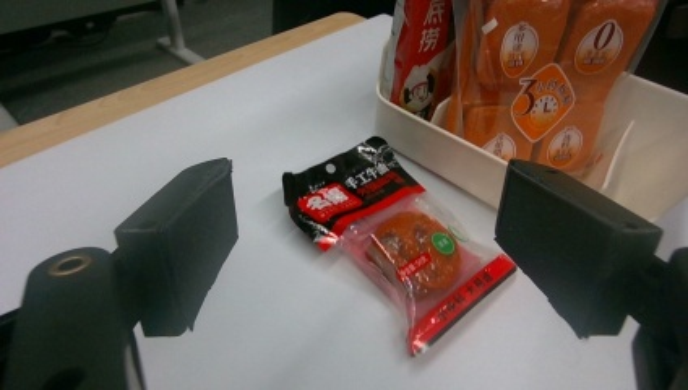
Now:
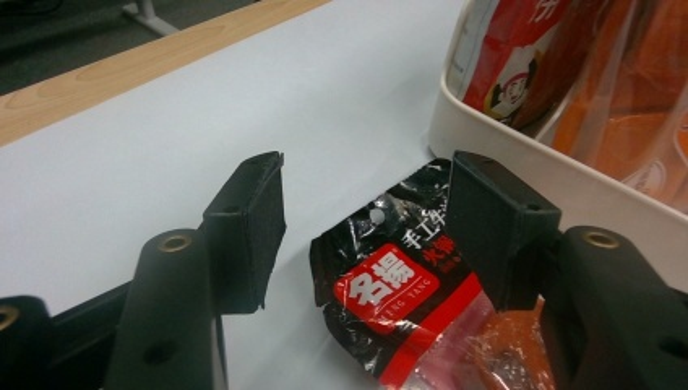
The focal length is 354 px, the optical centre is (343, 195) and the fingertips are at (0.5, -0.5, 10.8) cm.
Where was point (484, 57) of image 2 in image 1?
[396, 72]
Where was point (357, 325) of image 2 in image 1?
[308, 218]
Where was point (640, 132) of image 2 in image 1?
[488, 117]
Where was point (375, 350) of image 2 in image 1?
[317, 230]
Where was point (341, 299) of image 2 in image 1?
[301, 206]
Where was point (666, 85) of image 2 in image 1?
[493, 89]
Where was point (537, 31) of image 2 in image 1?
[427, 56]
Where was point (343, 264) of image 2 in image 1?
[305, 191]
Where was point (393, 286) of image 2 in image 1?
[333, 203]
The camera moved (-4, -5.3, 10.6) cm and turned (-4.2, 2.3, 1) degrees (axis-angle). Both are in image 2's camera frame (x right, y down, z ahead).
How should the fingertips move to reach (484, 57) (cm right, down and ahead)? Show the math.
Match in image 1: (396, 72)
Lens distortion: small
With the camera's turn undone = (396, 72) rotated by (4.2, -2.3, -1) degrees = (380, 42)
Disparity in x = 380 - 484 = -104 px
Pixels from centre = 380 - 343 = 37 px
Depth = (focal length * move right - pixels from centre * move ahead) / disparity = (354 * (-4) - 37 * 10.6) / (-104) = (-1416 - 392.2) / (-104) = -1808.2 / (-104) = 17.4 cm
Right of the camera = (x - centre x) * depth / focal length = (484 - 343) * 17.4 / 354 = 6.9 cm
Down from the camera = (y - centre y) * depth / focal length = (57 - 195) * 17.4 / 354 = -6.8 cm
From the fingertips = (right, down, depth) - fingertips = (6.9, -6.8, 17.4) - (0.5, -0.5, 10.8) = (6.4, -6.3, 6.6) cm
Between the fingers? no
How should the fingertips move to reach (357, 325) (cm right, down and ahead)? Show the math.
Match in image 1: (308, 218)
Lens distortion: small
With the camera's turn undone = (308, 218) rotated by (4.2, -2.3, -1) degrees = (294, 193)
Disparity in y = 193 - 325 = -132 px
Pixels from centre = 193 - 195 = -2 px
Depth = (focal length * move down - pixels from centre * move ahead) / disparity = (354 * (-5.3) - (-2) * 10.6) / (-132) = (-1876.2 - (-21.2)) / (-132) = -1855 / (-132) = 14.1 cm
Right of the camera = (x - centre x) * depth / focal length = (357 - 343) * 14.1 / 354 = 0.6 cm
Down from the camera = (y - centre y) * depth / focal length = (325 - 195) * 14.1 / 354 = 5.2 cm
From the fingertips = (right, down, depth) - fingertips = (0.6, 5.2, 14.1) - (0.5, -0.5, 10.8) = (0.1, 5.7, 3.3) cm
Between the fingers? no
